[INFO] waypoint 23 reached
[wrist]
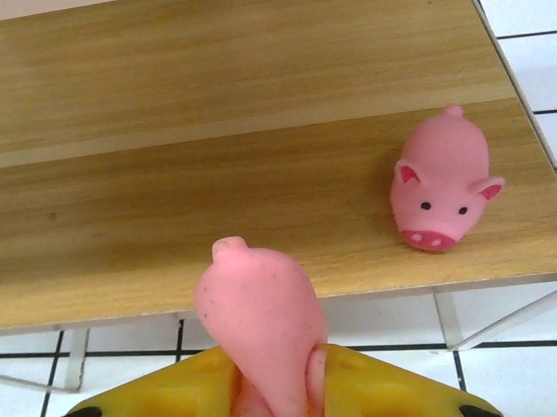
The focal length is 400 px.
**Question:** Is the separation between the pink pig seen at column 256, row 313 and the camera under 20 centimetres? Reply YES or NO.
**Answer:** YES

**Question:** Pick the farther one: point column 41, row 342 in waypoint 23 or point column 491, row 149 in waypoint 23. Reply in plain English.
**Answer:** Point column 41, row 342 in waypoint 23 sits farther back.

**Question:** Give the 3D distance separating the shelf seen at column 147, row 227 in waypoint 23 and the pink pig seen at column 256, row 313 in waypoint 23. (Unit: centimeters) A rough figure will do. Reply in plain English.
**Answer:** Roughly 10 centimetres in a straight line.

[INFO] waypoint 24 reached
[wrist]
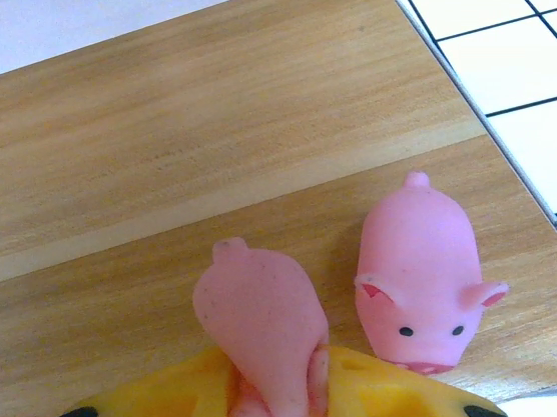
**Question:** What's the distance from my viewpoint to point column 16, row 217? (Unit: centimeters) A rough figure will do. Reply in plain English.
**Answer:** 15 centimetres, roughly.

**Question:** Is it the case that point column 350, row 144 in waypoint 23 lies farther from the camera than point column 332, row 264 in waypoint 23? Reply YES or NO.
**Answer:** YES

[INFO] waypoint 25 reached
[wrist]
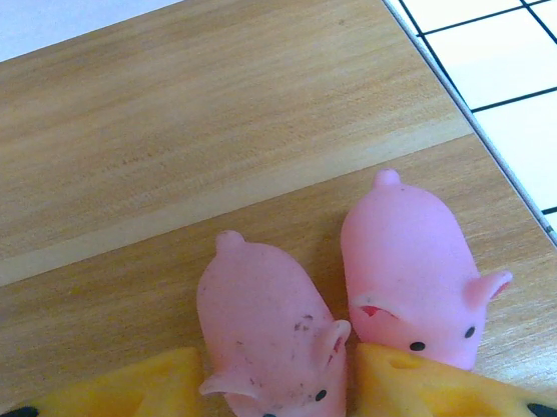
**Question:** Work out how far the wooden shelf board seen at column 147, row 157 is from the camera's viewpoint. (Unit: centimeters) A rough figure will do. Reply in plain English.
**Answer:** It's 14 centimetres away.

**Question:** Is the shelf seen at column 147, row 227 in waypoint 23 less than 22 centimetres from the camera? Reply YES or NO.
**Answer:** YES

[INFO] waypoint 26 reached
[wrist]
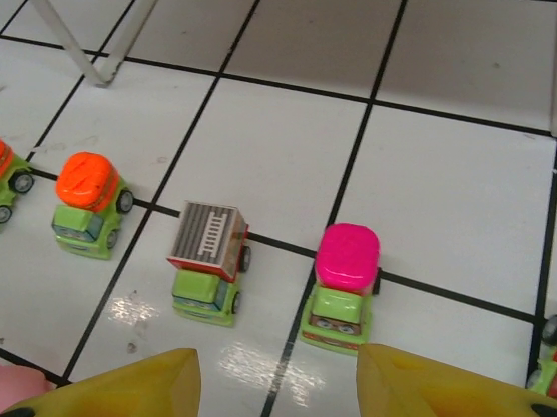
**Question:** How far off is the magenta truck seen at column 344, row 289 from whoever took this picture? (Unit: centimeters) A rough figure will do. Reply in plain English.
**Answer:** I'd say 16 centimetres.

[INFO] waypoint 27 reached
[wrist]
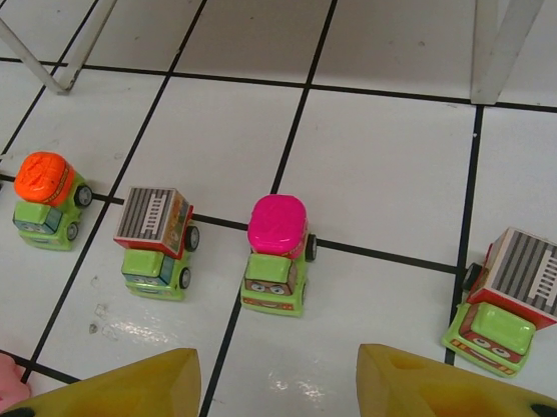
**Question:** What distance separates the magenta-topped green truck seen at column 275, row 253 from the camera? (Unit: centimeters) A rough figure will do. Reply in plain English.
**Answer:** It's roughly 17 centimetres from the lens.

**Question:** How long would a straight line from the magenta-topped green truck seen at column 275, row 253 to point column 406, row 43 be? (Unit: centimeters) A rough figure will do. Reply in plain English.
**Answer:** That's roughly 17 centimetres.

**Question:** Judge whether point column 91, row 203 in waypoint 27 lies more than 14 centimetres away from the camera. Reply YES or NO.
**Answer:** YES

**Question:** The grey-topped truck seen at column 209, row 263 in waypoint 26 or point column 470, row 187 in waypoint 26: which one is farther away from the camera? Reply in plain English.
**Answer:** Probably point column 470, row 187 in waypoint 26.

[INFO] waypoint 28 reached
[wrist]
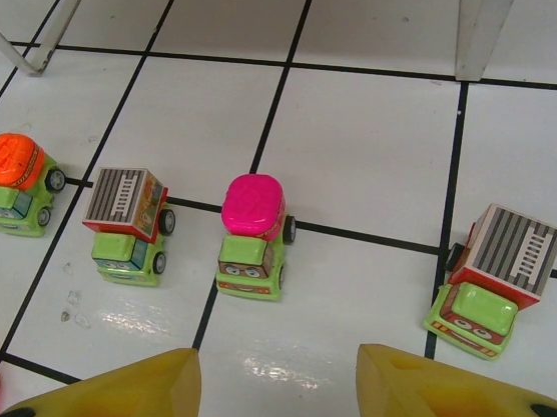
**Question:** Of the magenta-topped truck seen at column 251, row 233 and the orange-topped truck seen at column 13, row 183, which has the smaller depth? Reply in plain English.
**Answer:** The nearer one is the magenta-topped truck.

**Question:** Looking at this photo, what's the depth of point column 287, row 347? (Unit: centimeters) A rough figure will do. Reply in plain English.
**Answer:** Roughly 17 centimetres from the viewpoint.

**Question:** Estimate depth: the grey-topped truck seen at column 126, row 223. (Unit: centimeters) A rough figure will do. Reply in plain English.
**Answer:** I'd say 17 centimetres.

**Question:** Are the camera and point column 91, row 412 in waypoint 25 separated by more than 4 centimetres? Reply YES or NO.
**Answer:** YES

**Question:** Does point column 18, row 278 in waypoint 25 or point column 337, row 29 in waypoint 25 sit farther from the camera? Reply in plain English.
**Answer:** Point column 337, row 29 in waypoint 25 is the farther one.

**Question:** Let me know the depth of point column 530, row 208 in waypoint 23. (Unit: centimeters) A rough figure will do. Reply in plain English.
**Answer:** 15 centimetres.

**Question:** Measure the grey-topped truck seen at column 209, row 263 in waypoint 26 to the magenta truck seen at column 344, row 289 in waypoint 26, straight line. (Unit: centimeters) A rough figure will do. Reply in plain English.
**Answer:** 6 centimetres or so.

